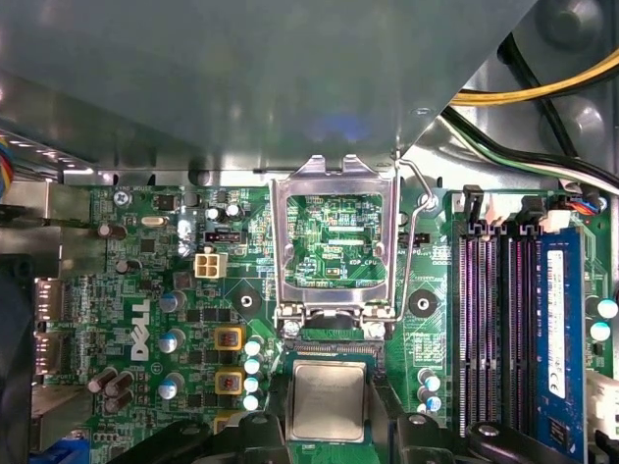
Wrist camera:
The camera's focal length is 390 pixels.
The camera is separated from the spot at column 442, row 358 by 16 cm.
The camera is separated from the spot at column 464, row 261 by 16 cm.
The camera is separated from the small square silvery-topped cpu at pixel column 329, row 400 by 16 cm.
